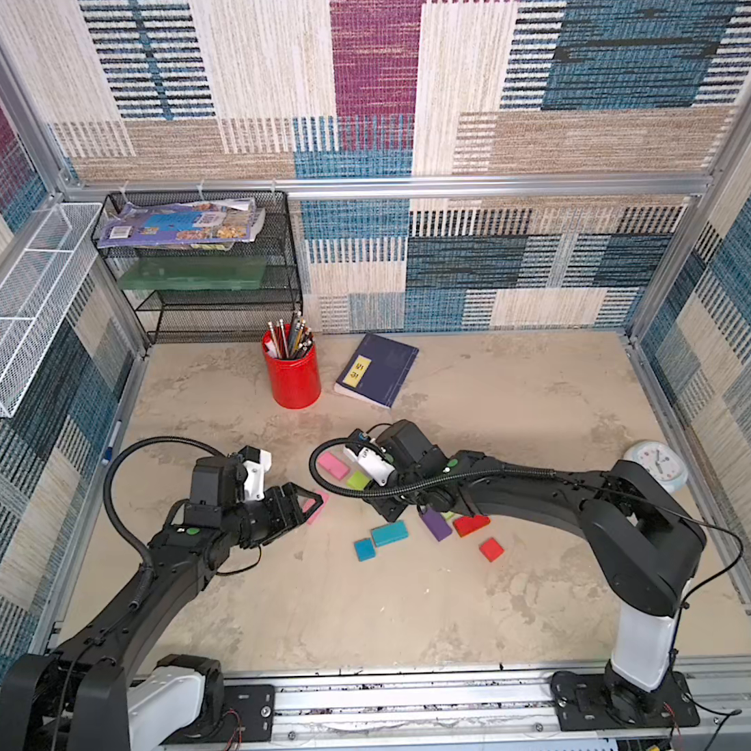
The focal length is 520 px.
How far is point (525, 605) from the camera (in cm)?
84.7
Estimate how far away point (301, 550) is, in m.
0.910
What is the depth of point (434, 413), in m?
1.125
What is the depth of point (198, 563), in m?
0.593
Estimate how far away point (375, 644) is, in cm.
81.2
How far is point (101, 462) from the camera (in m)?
1.079
